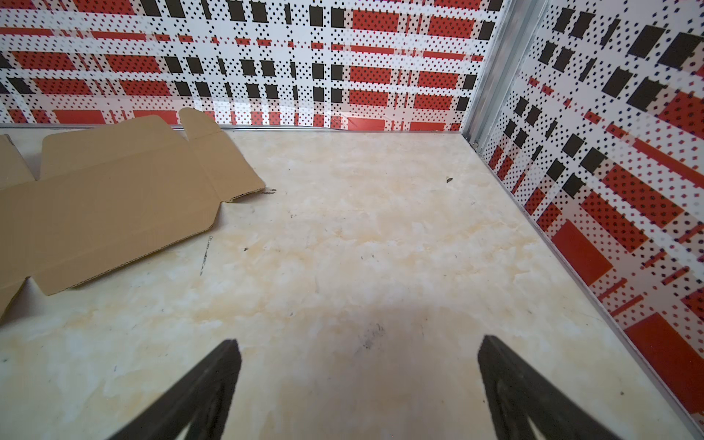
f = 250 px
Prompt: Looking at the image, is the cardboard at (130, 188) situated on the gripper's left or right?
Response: Left.

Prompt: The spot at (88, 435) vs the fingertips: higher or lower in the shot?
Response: Lower.

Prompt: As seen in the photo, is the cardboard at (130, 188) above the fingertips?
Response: Yes.

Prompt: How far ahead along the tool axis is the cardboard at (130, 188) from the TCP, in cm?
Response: 20.4 cm.

